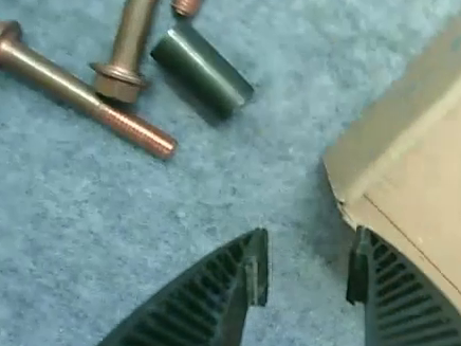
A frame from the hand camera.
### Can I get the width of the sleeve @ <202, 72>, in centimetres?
1.6 centimetres

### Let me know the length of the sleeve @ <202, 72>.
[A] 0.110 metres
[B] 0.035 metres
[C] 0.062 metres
[B]

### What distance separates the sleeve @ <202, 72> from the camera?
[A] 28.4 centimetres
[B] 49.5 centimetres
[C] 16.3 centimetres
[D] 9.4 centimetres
[C]

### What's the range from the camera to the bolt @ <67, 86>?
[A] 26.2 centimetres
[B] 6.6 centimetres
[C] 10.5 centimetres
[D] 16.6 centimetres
[D]

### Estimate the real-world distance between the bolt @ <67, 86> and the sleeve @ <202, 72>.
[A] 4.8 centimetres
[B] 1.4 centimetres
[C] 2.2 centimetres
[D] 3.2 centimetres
[A]

